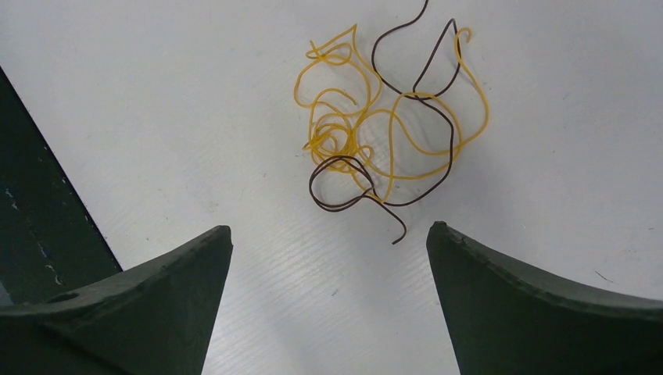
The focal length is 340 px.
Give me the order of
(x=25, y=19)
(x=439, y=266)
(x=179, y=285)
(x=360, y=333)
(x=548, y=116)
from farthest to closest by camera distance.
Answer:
(x=25, y=19) > (x=360, y=333) > (x=548, y=116) > (x=439, y=266) > (x=179, y=285)

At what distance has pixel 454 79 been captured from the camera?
258 mm

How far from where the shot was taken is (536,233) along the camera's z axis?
249 millimetres

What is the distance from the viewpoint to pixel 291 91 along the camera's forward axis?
0.284 metres

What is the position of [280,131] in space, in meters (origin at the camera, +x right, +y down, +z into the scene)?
(-0.040, -0.046, 0.287)

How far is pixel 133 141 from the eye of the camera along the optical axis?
0.317 metres

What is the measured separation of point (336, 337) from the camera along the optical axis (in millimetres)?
283

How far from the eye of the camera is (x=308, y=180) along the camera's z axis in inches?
11.18

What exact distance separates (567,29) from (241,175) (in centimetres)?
27.7

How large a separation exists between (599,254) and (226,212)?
0.979ft

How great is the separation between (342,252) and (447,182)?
0.103 metres

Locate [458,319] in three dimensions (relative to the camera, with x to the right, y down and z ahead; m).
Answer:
(0.045, 0.046, 0.113)

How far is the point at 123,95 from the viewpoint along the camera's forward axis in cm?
31.8

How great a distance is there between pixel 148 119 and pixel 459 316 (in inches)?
12.27

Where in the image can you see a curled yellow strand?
[344,137]

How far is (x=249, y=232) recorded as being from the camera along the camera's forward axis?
29.6 centimetres

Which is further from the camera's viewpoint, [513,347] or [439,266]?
[439,266]

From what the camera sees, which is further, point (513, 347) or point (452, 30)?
point (452, 30)
